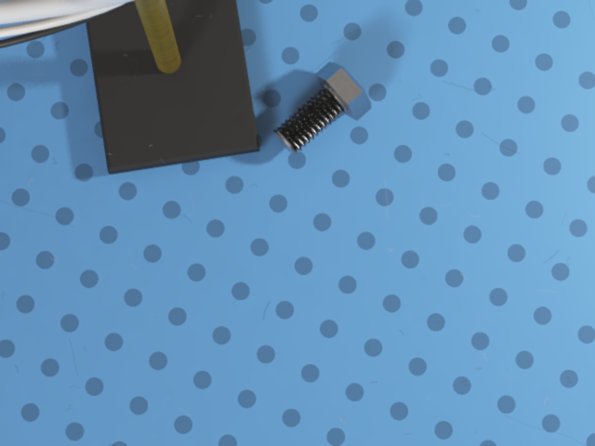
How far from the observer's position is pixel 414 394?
88.0 cm

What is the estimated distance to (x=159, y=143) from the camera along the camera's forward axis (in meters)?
0.876

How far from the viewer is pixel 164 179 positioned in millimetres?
889

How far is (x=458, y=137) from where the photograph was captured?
0.895 meters

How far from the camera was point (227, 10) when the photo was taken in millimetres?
884

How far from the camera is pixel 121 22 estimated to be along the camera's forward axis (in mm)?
882

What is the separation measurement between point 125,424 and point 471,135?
25.9 centimetres

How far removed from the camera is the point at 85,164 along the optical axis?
88.9 centimetres

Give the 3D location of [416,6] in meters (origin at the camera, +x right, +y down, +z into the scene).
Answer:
(0.070, -0.126, 0.902)

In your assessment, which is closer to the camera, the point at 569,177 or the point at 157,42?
the point at 157,42

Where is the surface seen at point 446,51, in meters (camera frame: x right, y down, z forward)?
(0.087, -0.100, 0.900)

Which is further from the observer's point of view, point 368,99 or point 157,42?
point 368,99

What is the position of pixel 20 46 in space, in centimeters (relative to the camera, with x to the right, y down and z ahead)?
(-16.0, -10.2, 89.5)

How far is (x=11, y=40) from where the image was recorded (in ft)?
2.540

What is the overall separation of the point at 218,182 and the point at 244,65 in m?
0.069

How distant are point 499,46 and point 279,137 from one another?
0.142 metres

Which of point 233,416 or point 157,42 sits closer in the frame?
point 157,42

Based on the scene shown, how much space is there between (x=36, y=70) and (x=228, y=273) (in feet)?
0.531

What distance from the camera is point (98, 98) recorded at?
2.884ft

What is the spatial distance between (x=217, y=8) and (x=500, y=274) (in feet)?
0.731

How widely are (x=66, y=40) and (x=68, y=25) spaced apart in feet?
0.459
